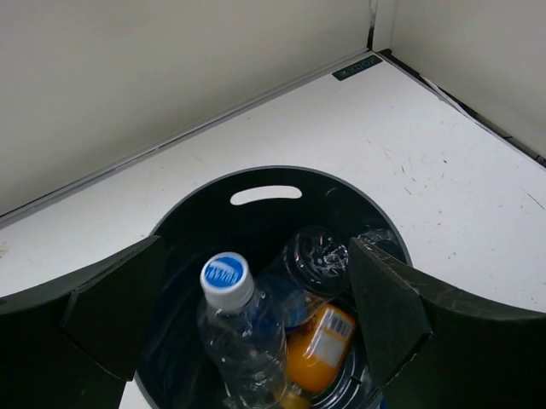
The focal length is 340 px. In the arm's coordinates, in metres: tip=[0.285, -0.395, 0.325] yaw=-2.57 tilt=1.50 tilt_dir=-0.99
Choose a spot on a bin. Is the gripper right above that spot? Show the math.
Bin: at (266, 174)
Spot straight below the gripper: (293, 370)
Error right in the picture: about -0.005 m
Error up in the picture: about 0.111 m
Picture right, in the arm's axes = (cos(yaw), sin(yaw)) = (cos(-2.57), sin(-2.57)) = (-0.841, -0.541)
Picture up, in the arm's axes = (-sin(yaw), cos(yaw)) = (0.541, -0.841)
Move = error right * picture right + error up * picture up = -0.005 * (-0.841, -0.541) + 0.111 * (0.541, -0.841) = (0.064, -0.091) m
New position = tip + move = (0.285, -0.395) + (0.064, -0.091) = (0.349, -0.486) m
Length of the move = sqrt(0.064^2 + (-0.091)^2) = 0.111 m
Lined up (within 0.02 m)? 0.111 >= 0.02, so no
